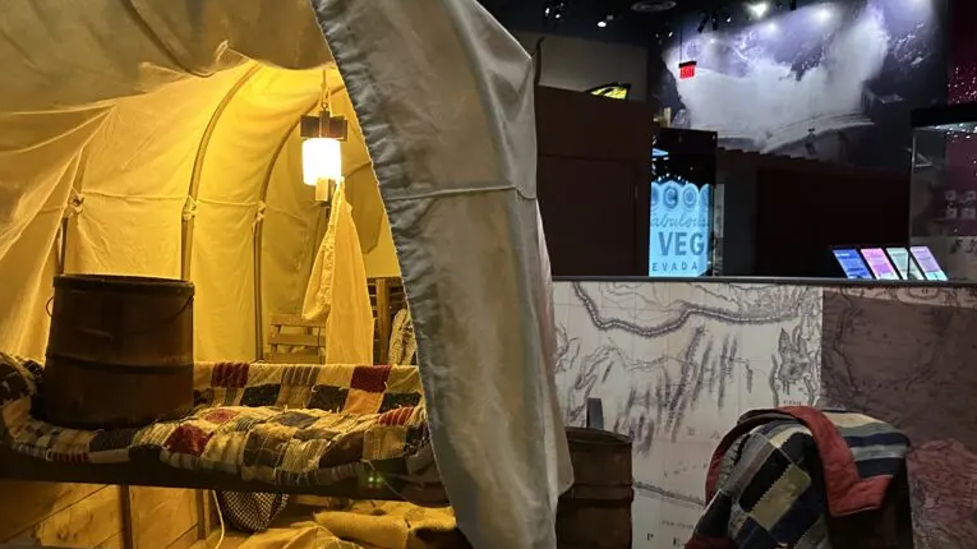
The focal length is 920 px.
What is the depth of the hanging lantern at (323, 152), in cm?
370.5
